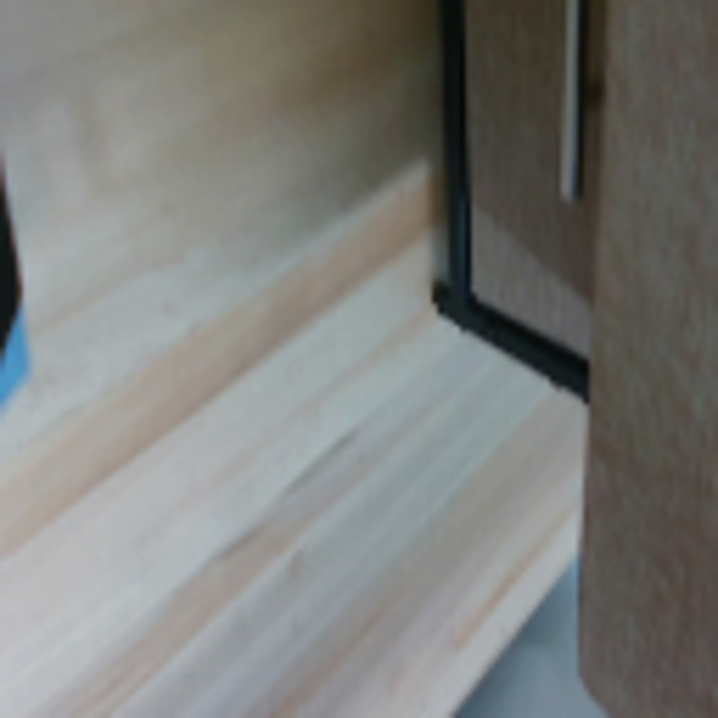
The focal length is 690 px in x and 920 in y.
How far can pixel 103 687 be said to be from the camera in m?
0.403

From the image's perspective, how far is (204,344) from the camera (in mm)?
399

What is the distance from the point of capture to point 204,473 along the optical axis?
0.418 m

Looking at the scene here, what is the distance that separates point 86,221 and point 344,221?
16.6cm

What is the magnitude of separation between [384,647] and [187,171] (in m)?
0.347

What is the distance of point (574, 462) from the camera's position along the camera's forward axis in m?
0.730

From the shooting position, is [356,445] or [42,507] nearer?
[42,507]

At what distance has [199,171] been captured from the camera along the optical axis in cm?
37.4

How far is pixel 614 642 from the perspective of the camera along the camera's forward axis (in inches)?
9.85

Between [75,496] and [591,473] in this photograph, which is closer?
[591,473]

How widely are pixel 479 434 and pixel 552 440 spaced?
12.3 cm

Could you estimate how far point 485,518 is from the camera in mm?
638

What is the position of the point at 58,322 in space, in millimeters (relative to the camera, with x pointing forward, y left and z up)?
(341, 147, 13)

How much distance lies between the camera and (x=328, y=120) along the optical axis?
1.390 feet

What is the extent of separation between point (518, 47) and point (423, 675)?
16.24 inches

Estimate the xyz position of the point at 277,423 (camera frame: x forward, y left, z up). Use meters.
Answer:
(0.448, 0.053, -0.032)

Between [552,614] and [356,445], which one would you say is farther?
[552,614]

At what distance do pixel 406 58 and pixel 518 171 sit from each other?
0.093m

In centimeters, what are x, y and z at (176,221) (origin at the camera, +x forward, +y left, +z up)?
(37.1, 9.8, 5.4)

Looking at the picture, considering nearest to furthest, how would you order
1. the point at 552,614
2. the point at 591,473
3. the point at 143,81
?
the point at 591,473 < the point at 143,81 < the point at 552,614

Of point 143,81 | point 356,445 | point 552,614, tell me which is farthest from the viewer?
point 552,614

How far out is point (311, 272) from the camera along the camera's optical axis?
0.440 metres

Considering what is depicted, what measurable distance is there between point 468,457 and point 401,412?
0.102 meters
